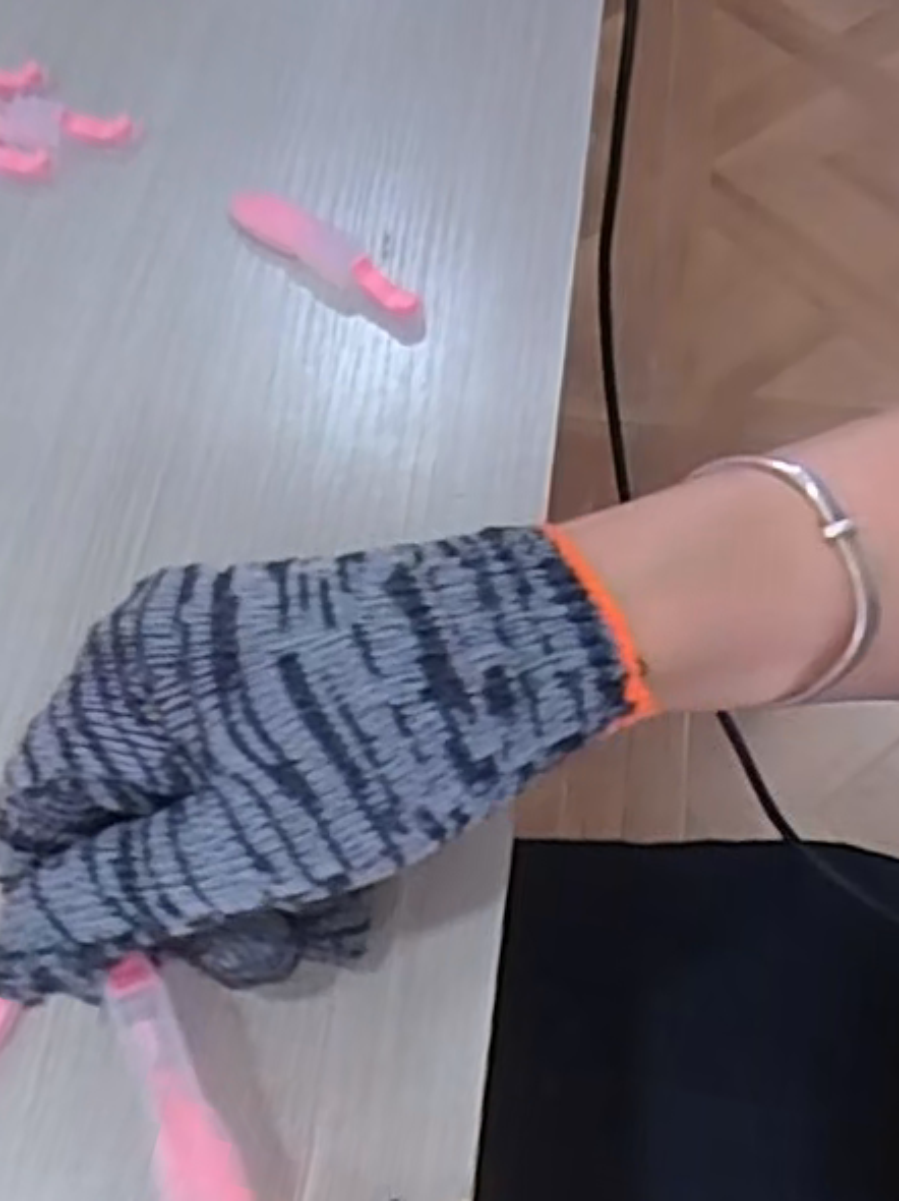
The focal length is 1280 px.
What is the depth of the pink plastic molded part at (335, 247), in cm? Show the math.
Edge pixels: (233, 198), (419, 306)
Physical span ≈ 6.5 cm
Span in pixels = √((419 − 233)² + (306 − 198)²) = 215 px
Distance = focal length × physical span ÷ span in pixels = 1280 × 6.5 ÷ 215 = 38.7 cm
